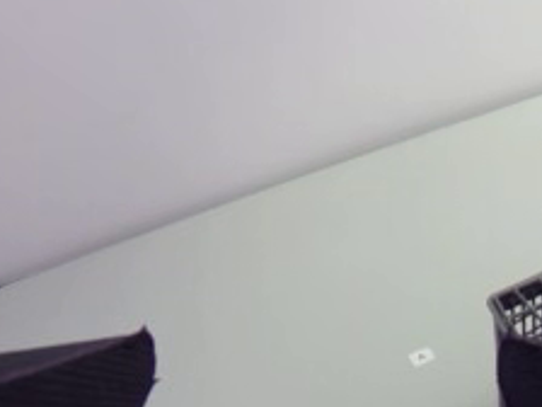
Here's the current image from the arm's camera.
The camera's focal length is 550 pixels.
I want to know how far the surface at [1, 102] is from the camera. 62.0 centimeters
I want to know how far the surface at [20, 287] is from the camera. 70.1 centimeters
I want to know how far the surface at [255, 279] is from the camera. 56.4 centimeters
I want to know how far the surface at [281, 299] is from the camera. 52.6 centimeters
